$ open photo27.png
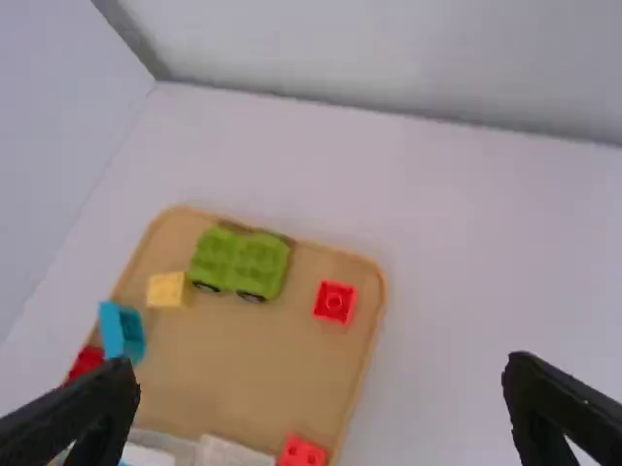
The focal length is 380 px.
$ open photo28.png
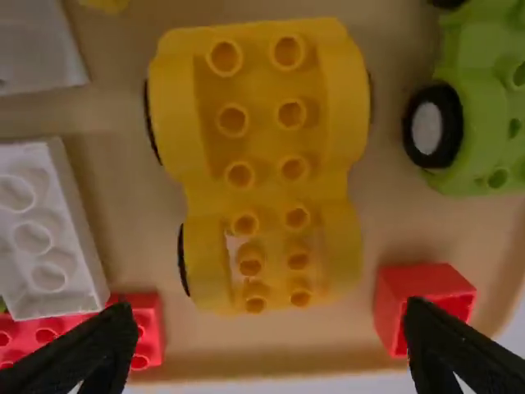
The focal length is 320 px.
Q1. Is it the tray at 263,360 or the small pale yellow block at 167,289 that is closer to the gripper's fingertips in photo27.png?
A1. the tray

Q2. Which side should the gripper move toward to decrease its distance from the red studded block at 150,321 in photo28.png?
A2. left

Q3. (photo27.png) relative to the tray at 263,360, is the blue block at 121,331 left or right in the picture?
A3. left

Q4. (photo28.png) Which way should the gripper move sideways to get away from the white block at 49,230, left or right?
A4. right

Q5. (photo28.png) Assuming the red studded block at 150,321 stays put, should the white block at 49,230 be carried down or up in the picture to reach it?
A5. down

